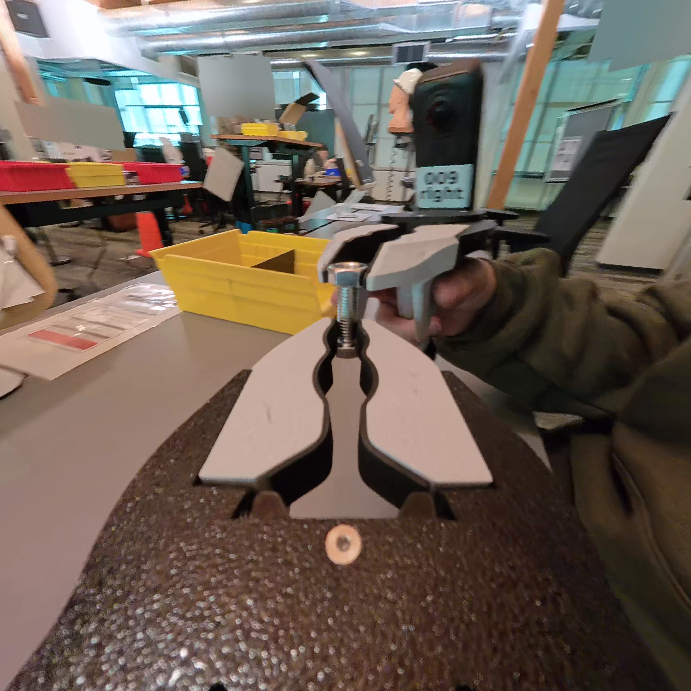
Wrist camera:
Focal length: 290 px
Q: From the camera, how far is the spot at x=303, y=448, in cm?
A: Somewhere near 6.9 cm.
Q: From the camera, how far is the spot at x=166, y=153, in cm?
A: Somewhere near 408.8 cm.
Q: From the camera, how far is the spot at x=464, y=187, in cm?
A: Somewhere near 21.1 cm.
